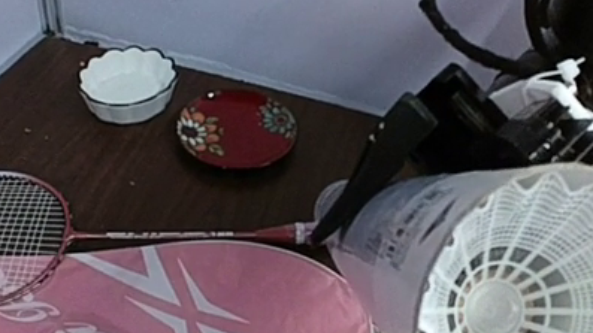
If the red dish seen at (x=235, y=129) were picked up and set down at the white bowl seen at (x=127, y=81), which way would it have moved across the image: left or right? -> Left.
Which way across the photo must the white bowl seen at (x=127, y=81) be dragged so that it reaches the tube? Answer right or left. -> Right.
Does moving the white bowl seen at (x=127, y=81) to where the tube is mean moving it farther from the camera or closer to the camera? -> Closer.
